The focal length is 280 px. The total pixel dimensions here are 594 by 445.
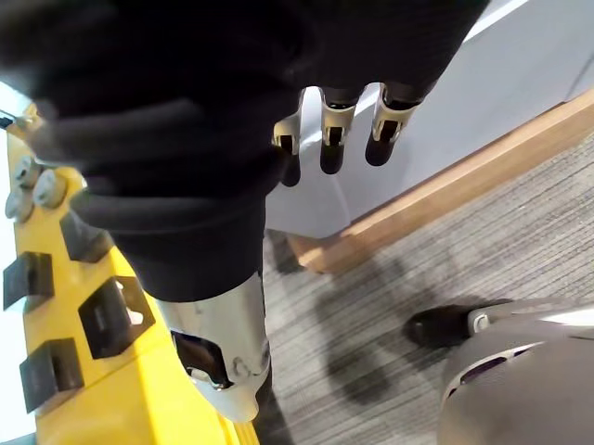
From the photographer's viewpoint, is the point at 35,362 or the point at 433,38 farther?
the point at 35,362

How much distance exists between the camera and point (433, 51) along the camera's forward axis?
66mm

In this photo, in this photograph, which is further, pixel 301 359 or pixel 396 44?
pixel 301 359

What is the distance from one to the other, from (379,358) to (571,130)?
48.9cm

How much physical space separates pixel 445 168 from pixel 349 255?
21.1 cm

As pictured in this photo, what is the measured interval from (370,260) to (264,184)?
1.853 ft

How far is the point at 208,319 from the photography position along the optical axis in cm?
6.7

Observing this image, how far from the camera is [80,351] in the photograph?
0.556m

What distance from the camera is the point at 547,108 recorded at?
1.132 ft

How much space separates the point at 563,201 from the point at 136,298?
0.770m

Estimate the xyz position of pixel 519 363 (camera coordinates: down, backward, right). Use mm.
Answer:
(88, -187, 152)

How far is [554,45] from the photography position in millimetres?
222

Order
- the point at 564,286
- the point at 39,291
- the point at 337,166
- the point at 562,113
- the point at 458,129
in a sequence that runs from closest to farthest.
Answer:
1. the point at 337,166
2. the point at 458,129
3. the point at 562,113
4. the point at 564,286
5. the point at 39,291

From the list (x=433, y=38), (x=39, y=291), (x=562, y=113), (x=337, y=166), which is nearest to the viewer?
(x=433, y=38)

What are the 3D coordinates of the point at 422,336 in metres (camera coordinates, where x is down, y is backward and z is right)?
(0.196, -0.524, 0.246)

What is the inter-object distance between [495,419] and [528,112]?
33.9 cm

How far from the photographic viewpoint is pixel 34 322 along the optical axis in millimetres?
627

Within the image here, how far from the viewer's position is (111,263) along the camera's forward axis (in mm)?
568

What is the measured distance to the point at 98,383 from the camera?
20.58 inches

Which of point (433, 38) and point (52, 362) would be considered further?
point (52, 362)

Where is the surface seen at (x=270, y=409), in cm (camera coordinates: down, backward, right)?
(39.2, -61.9, -4.3)

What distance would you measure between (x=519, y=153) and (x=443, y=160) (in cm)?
15.1

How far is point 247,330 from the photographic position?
7.5cm
